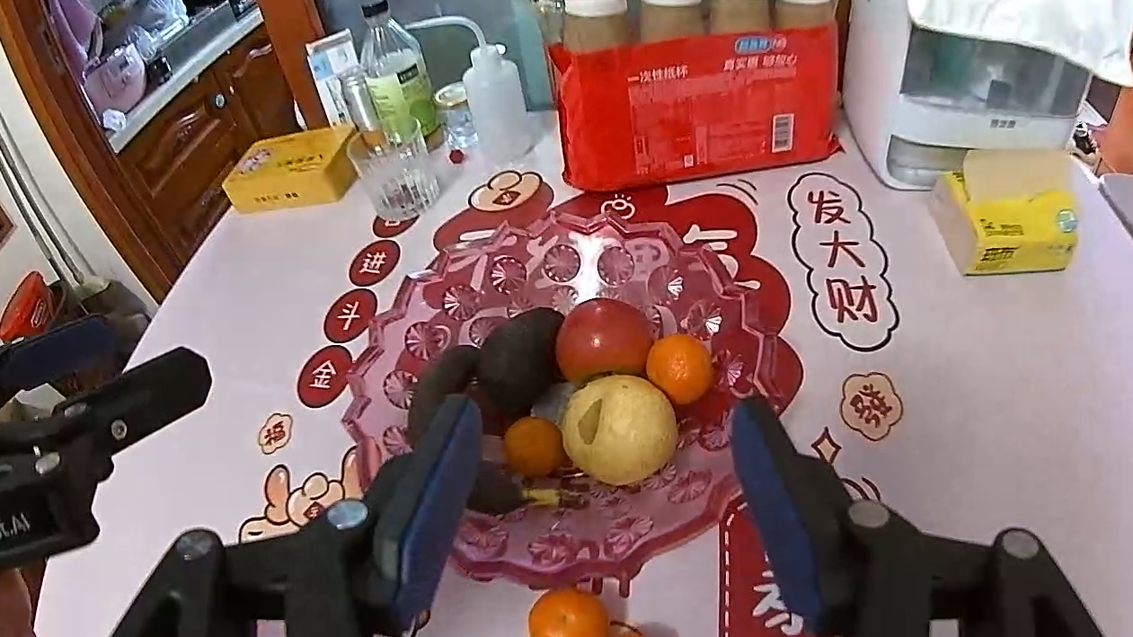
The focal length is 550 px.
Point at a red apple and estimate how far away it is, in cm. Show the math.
Position in the image: (606, 335)
Opposite edges: (555, 344), (650, 332)
Apparent span = sqrt((650 - 555)**2 + (344 - 332)**2) = 96 px
True span ~ 6.3 cm
Depth = focal length * true span / apparent span = 550 * 6.3 / 96 = 36.1 cm
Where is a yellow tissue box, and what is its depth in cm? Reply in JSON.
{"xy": [301, 169], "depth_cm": 57.5}
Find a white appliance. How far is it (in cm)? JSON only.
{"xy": [986, 19], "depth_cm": 33.6}
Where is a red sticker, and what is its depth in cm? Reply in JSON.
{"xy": [376, 258], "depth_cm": 52.0}
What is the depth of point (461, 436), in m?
0.106
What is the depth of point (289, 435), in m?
0.380
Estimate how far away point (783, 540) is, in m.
0.081
